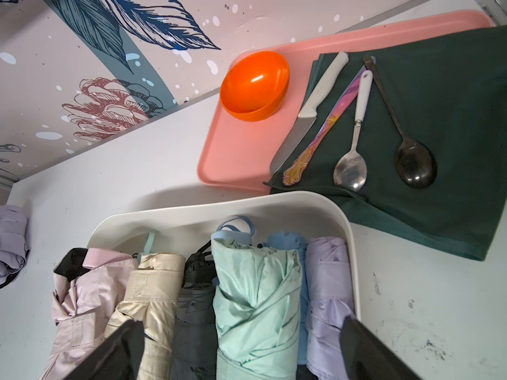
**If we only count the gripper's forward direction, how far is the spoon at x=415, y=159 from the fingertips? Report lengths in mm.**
About 195 mm.

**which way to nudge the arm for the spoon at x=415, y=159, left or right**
Right.

